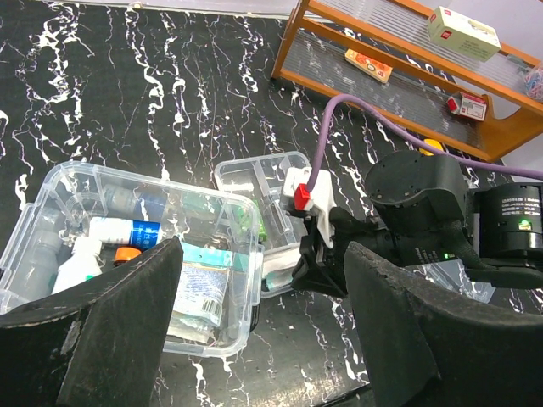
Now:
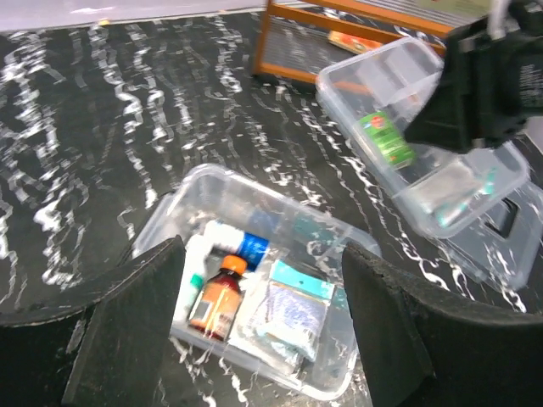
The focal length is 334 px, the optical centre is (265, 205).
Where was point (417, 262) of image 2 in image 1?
hidden
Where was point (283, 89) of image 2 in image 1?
[297, 96]
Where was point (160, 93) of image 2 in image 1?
[182, 82]
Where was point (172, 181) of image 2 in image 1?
[187, 165]
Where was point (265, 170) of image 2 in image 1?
[273, 167]
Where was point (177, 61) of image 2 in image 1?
[202, 54]
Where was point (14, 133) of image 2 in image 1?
[42, 98]
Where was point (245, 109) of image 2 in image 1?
[260, 109]
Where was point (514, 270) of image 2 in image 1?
[480, 290]
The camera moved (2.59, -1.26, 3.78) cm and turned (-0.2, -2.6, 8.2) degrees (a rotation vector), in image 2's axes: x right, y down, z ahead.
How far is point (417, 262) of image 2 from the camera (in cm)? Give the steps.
Match in image 1: hidden, so can't triangulate
Estimated depth ≈ 48.1 cm
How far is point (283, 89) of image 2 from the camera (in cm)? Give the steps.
Match in image 1: (297, 96)
Lens distortion: small
Without the rotation = (297, 96) rotated by (0.2, 2.6, -8.2) degrees = (296, 90)
Disparity in x = 296 - 283 = 13 px
Pixels from centre = 296 - 265 = 31 px
Depth = (focal length · move right - pixels from centre · move ahead) / disparity = (334 · 2.59 - 31 · 3.78) / 13 = (865.06 - 117.18) / 13 = 747.88 / 13 = 57.5 cm
